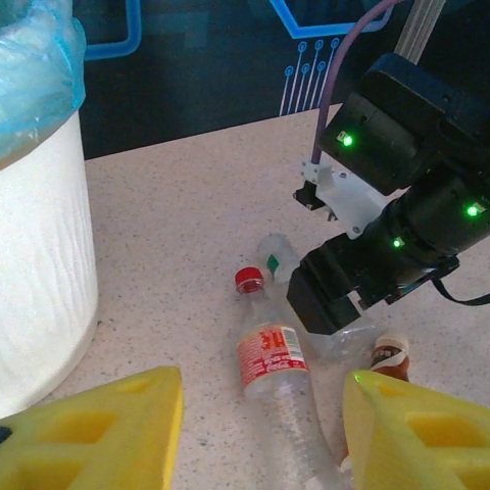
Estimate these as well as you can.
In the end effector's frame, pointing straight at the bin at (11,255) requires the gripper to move down.
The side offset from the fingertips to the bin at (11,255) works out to 5.5 in left.
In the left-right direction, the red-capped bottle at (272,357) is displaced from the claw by 0.3 in right.
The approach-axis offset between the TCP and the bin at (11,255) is 4.9 in.
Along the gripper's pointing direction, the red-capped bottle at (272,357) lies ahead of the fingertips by 7.7 in.
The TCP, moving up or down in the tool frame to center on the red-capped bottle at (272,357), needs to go 6.8 in down.
